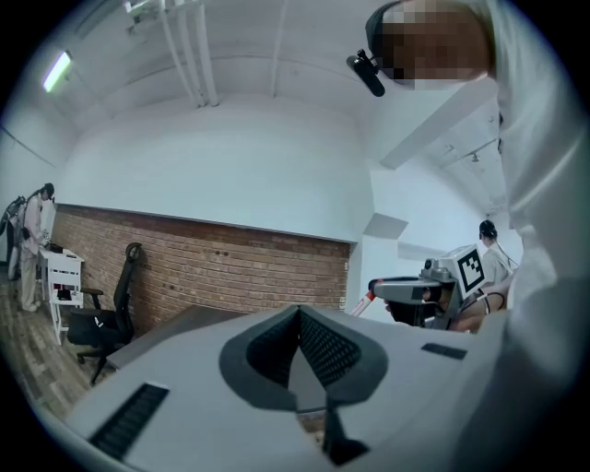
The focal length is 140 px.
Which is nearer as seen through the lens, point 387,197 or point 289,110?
point 387,197

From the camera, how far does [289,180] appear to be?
1.10 metres

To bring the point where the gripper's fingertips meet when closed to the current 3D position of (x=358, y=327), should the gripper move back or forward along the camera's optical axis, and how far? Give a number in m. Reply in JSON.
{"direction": "back", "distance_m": 0.038}

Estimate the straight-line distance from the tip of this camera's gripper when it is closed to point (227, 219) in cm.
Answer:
101.0

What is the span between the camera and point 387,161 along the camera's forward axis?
1.04m

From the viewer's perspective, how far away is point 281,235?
1.15m

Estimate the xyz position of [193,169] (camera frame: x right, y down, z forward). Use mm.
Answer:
(-883, -580, 967)

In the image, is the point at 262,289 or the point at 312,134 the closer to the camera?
the point at 262,289

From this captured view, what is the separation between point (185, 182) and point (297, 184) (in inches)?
37.20

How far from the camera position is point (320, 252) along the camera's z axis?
119.0 cm

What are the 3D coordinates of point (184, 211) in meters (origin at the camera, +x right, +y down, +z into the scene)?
(-0.864, -0.194, 0.906)

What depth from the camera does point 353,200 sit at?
1.19m

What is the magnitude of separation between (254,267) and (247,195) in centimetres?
56.9

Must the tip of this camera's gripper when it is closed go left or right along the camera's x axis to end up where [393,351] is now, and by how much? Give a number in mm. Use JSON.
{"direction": "right", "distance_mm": 36}

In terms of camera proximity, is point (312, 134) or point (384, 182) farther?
point (312, 134)

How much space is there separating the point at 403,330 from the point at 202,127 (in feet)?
6.03

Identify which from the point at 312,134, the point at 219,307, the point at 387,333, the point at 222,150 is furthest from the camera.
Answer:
the point at 312,134

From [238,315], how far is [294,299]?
1.507ft

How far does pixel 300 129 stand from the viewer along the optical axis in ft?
4.05

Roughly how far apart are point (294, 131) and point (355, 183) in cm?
81.1

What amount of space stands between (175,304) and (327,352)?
1415 mm

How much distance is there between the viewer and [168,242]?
957 millimetres

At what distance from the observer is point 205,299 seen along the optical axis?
95.3 centimetres

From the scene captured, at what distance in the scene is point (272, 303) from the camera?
1.05 metres

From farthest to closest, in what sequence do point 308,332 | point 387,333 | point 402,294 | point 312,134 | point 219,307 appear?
point 312,134
point 219,307
point 402,294
point 308,332
point 387,333

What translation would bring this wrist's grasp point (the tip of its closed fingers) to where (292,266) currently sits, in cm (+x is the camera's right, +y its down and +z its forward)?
(-3.5, 19.7, 101.7)

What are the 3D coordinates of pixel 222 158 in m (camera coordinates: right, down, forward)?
(-0.636, -0.681, 1.031)
